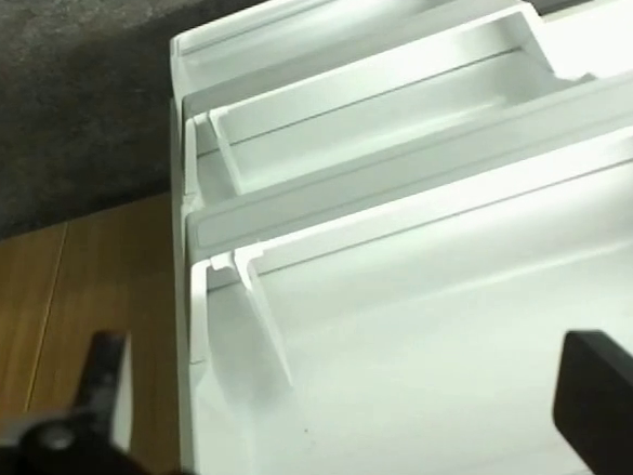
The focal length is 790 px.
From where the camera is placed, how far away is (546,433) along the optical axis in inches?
23.74

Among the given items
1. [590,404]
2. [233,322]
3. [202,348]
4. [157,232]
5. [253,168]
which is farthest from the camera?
[157,232]

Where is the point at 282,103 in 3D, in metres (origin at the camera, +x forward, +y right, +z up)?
(1.022, -0.045, 0.171)

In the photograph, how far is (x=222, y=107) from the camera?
919 mm

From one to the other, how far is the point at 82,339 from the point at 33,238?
46.0 cm

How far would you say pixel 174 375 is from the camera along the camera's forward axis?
1.06 m

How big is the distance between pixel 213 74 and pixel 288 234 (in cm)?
67.1

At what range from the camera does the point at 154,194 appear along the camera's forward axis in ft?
5.63

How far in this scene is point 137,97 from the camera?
5.276 feet

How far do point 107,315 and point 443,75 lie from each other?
0.61m

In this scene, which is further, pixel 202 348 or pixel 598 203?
pixel 598 203

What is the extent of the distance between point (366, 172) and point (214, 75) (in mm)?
621

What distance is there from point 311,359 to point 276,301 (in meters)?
0.06

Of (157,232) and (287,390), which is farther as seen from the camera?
(157,232)

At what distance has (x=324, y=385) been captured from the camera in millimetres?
695

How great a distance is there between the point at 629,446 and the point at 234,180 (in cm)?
86.4

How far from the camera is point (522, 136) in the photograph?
640 millimetres

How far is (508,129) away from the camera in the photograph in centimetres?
65.7

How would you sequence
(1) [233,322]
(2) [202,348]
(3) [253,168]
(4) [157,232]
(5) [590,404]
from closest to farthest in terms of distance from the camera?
(5) [590,404], (2) [202,348], (1) [233,322], (3) [253,168], (4) [157,232]

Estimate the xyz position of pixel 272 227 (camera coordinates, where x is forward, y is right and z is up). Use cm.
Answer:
(61.7, -3.5, 0.7)

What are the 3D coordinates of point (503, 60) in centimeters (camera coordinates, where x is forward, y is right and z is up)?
(103.5, 22.5, 21.8)

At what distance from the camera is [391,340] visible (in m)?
0.72
